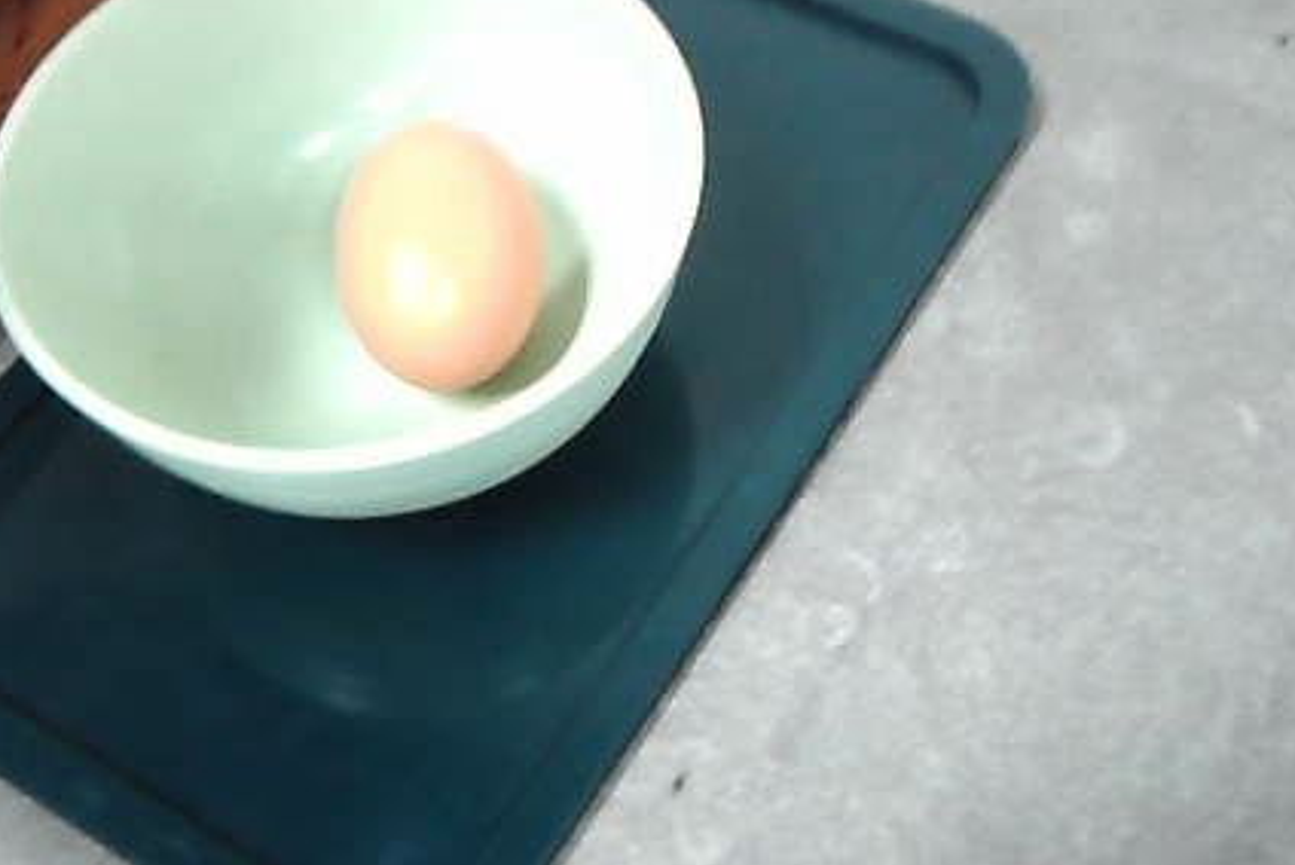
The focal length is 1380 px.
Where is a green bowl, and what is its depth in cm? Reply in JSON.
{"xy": [178, 209], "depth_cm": 29.6}
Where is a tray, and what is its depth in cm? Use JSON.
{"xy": [514, 652], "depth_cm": 27.9}
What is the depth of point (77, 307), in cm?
26.9
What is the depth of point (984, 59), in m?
0.330
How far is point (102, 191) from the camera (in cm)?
28.1
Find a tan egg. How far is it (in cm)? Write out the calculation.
Pixel: (444, 252)
Edges: (441, 120), (441, 389)
Size in pixels = 389 - 120 = 269 px
True size ≈ 5.5 cm
Depth = focal length * true size / size in pixels = 1380 * 5.5 / 269 = 28.2 cm
